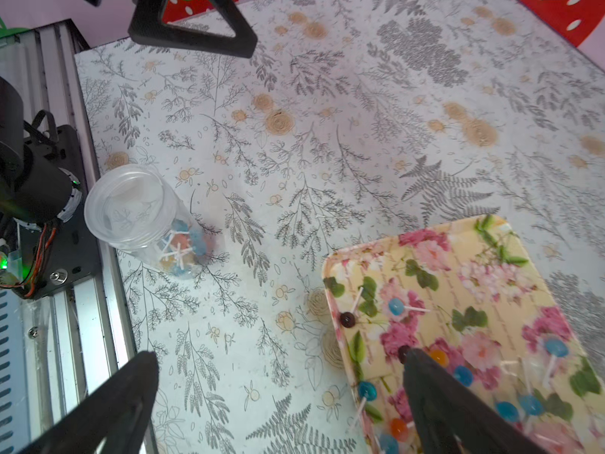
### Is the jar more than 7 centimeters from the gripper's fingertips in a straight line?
Yes.

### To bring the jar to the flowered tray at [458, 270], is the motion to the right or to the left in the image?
right

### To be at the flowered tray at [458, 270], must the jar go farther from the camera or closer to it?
farther

